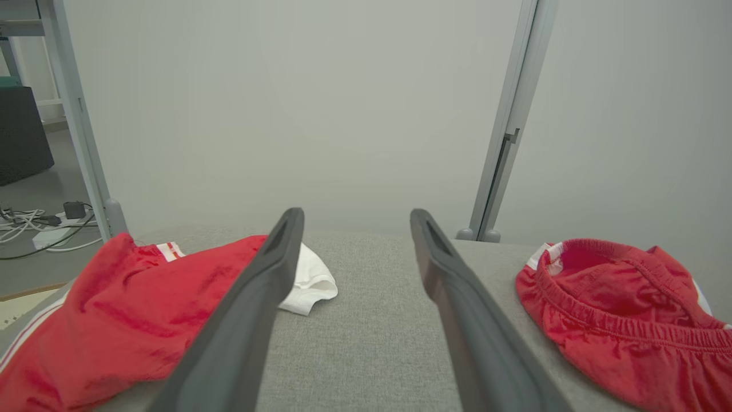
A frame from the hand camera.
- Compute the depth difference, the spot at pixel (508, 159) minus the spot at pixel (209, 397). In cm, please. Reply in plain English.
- The additional distance from the camera to the spot at pixel (508, 159), beyond the spot at pixel (209, 397), is 60.6 cm.
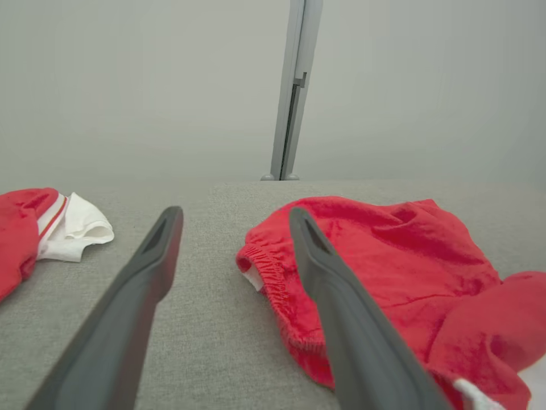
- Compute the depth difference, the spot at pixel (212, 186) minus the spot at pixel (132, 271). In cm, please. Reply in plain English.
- The additional distance from the camera to the spot at pixel (212, 186), beyond the spot at pixel (132, 271), is 34.1 cm.
